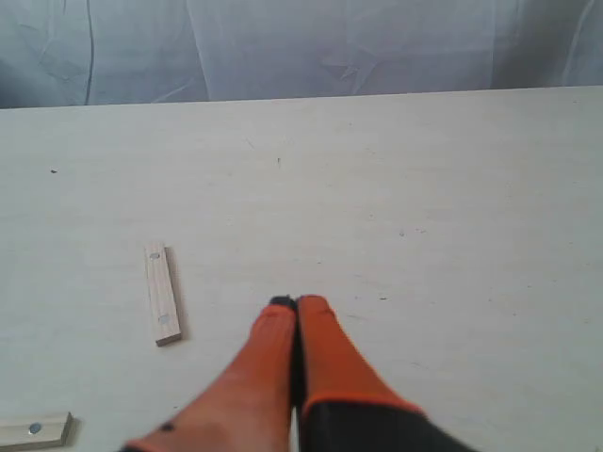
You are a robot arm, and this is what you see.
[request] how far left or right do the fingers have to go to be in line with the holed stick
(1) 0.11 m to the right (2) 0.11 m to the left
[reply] (2)
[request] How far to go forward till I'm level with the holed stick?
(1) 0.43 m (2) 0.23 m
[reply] (2)
